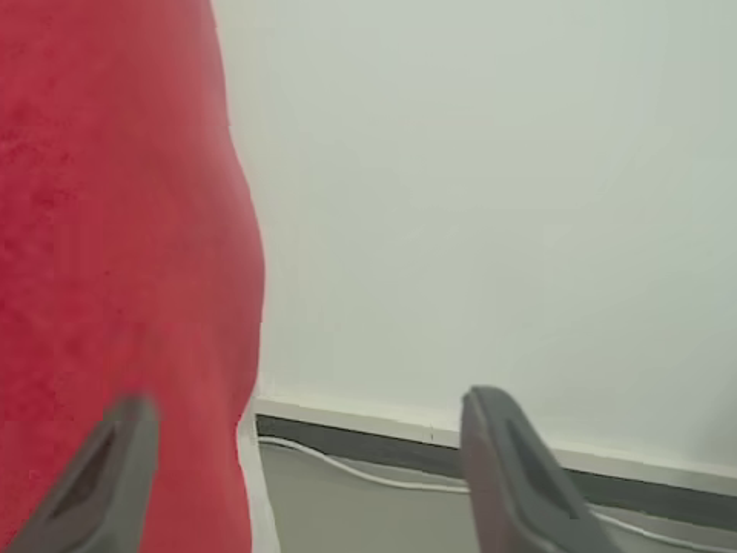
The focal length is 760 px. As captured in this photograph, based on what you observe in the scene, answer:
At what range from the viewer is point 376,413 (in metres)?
0.882

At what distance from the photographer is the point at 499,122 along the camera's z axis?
68.2 centimetres

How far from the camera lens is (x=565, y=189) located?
0.692 meters

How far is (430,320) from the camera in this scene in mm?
799

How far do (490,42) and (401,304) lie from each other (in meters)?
0.274

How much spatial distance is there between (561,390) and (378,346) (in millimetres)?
196

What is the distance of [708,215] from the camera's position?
2.182 ft

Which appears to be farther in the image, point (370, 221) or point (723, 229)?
point (370, 221)

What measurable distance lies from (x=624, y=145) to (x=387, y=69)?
0.211 metres

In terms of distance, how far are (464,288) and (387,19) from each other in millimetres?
263

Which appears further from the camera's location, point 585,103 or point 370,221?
point 370,221

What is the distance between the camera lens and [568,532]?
0.082 m

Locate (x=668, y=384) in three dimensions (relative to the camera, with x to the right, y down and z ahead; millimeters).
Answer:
(286, 105, 749)

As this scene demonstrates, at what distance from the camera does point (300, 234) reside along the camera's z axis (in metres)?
0.800

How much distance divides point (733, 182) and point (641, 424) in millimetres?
261

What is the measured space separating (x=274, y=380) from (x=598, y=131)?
1.486ft

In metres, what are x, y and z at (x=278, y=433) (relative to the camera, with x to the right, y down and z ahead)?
(-0.114, 0.195, 0.926)

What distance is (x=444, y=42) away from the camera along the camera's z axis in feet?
2.188

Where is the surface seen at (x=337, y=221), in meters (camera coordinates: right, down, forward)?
(-0.035, -0.056, 0.778)

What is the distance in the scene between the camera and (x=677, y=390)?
2.459 ft
